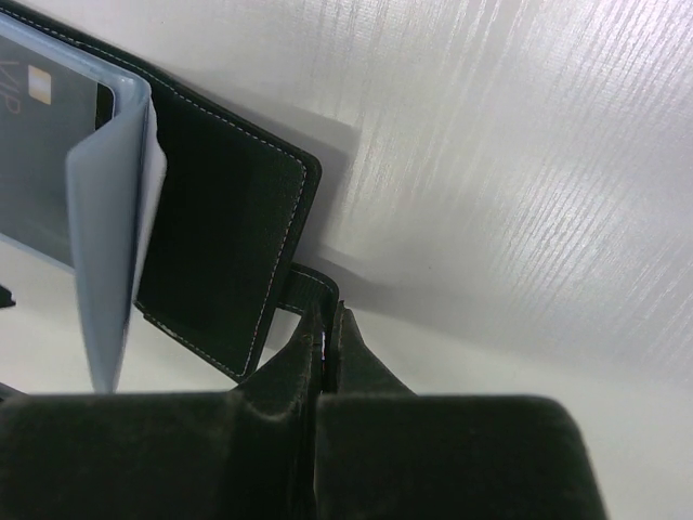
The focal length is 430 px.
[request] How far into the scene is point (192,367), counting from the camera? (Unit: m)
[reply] 0.210 m.
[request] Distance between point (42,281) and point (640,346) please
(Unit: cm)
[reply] 26.3 cm.
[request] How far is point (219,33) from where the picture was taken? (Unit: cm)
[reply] 13.4 cm.
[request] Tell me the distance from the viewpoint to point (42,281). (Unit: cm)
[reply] 21.1 cm.
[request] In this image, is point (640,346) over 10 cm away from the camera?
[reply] Yes.
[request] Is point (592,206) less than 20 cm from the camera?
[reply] Yes.
